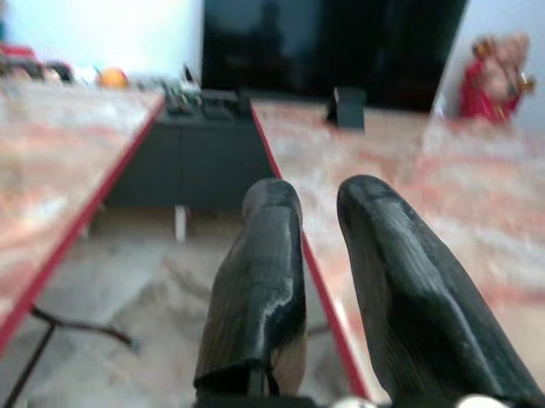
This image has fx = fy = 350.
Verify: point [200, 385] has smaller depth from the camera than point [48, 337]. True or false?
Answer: True.
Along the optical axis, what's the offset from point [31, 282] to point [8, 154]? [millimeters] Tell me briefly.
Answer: 183 millimetres farther.
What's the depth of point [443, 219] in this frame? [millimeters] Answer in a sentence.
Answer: It's roughly 400 millimetres from the lens.
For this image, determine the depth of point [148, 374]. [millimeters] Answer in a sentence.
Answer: It's about 940 millimetres away.
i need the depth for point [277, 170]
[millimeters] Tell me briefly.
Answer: 490 millimetres from the camera.
